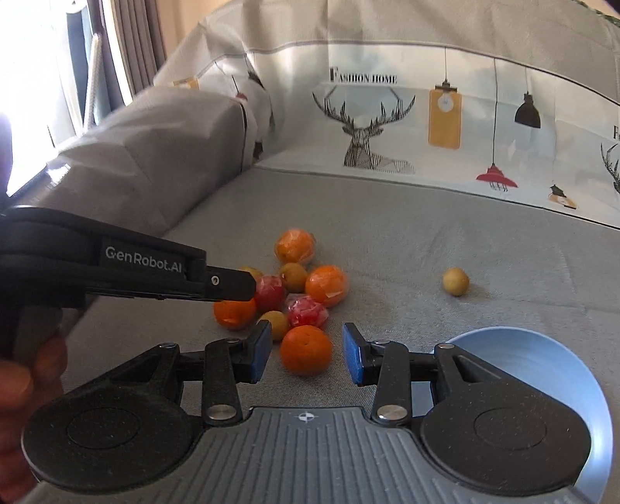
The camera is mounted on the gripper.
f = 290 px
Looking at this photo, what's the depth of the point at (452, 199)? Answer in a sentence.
The point at (452, 199) appears at a camera distance of 380 mm.
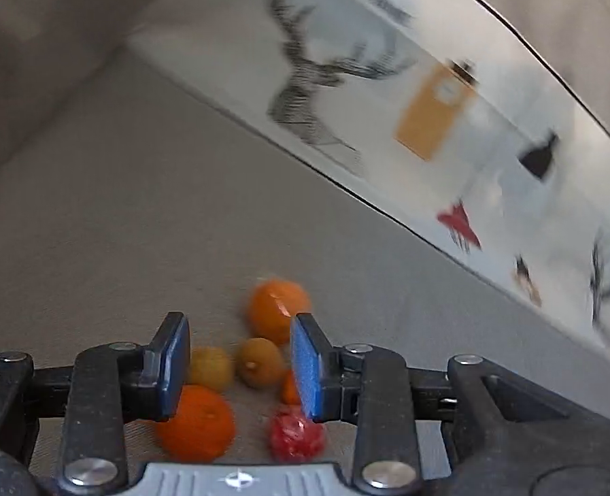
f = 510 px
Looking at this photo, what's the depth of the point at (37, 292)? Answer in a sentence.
The point at (37, 292) appears at a camera distance of 221 mm.
